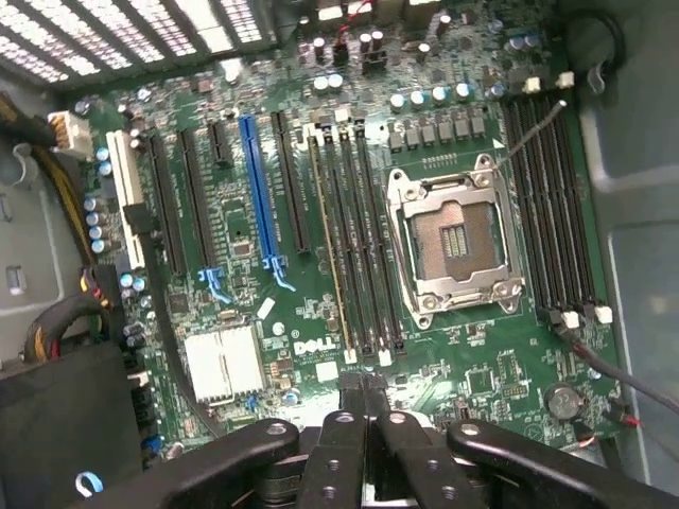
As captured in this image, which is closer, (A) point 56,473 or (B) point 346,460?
(B) point 346,460

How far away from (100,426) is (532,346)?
26.0cm

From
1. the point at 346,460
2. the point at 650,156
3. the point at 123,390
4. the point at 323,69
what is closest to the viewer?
the point at 346,460

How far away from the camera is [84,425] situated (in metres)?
0.209

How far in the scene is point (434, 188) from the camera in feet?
0.871

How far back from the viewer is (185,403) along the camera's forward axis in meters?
0.276

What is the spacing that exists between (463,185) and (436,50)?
89 mm

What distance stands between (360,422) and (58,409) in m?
0.165

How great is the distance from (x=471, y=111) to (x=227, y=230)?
175 millimetres

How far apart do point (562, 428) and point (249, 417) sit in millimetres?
205

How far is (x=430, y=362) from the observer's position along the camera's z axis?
0.271 metres

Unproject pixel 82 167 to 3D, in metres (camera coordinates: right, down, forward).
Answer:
(-0.170, -0.061, 0.274)

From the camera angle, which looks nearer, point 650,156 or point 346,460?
point 346,460

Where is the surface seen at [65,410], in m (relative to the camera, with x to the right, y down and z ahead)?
(-0.132, 0.073, 0.199)

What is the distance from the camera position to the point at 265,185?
266mm

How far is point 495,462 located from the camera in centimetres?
9.2

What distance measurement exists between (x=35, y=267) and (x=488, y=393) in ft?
0.930

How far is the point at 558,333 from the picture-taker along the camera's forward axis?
9.78 inches

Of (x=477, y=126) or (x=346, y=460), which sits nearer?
(x=346, y=460)

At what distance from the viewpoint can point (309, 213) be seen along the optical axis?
271 millimetres

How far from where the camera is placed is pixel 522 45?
10.15 inches

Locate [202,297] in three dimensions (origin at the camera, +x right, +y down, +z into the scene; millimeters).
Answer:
(-90, 25, 274)

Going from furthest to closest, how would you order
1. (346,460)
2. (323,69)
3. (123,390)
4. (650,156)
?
(323,69) > (123,390) > (650,156) > (346,460)
